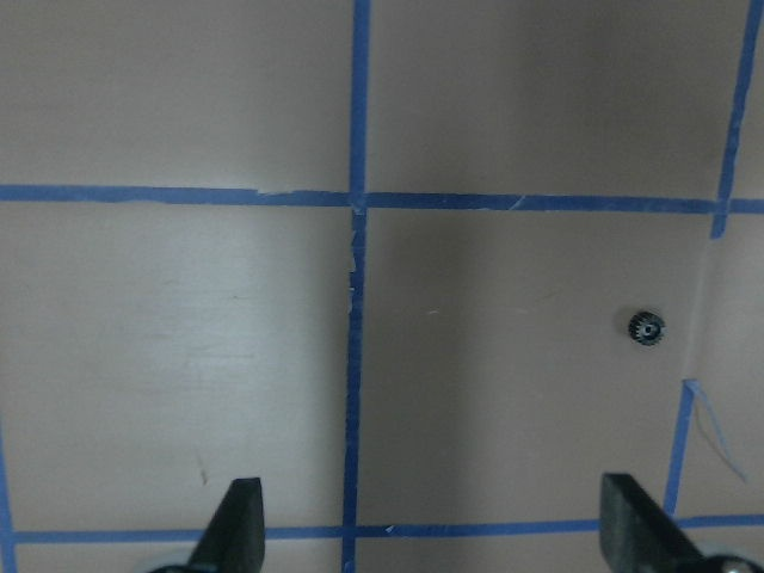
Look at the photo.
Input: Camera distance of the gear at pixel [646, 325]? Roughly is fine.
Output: About 38 cm.
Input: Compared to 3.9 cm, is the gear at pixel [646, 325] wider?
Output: No
